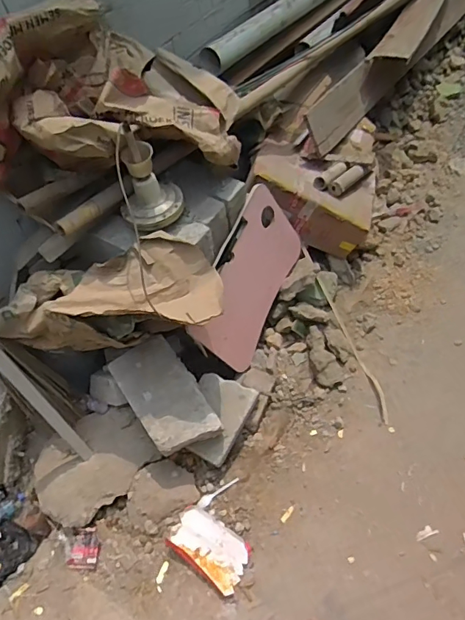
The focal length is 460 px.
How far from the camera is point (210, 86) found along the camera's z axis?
4.867ft

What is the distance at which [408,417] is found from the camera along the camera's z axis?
1.564m

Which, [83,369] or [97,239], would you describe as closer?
[97,239]

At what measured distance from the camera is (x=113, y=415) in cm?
156.8

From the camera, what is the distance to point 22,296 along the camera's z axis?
50.54 inches

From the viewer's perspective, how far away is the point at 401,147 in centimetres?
215.6

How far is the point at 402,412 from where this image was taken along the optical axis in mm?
1575

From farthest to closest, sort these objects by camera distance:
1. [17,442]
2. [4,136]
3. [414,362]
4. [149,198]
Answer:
[414,362]
[17,442]
[149,198]
[4,136]

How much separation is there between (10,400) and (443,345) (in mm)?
1498

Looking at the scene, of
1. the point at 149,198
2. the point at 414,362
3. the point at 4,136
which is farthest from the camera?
the point at 414,362

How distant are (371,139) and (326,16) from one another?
22.22 inches

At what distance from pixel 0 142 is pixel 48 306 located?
42.8 centimetres

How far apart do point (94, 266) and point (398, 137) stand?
5.286 feet

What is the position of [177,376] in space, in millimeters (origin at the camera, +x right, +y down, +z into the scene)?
(-167, 203, 1421)

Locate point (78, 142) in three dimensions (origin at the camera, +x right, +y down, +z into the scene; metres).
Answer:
(-0.371, -0.403, 1.117)

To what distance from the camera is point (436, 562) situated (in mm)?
1294

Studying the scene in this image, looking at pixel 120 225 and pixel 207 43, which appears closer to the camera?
pixel 120 225

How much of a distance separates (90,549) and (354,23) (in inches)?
89.24

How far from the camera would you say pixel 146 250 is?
1.285 m

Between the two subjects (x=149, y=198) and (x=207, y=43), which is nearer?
(x=149, y=198)

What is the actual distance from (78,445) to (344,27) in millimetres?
1954

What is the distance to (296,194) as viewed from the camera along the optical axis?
5.485 ft

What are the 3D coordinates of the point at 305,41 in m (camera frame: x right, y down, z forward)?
(0.313, -1.155, 1.993)
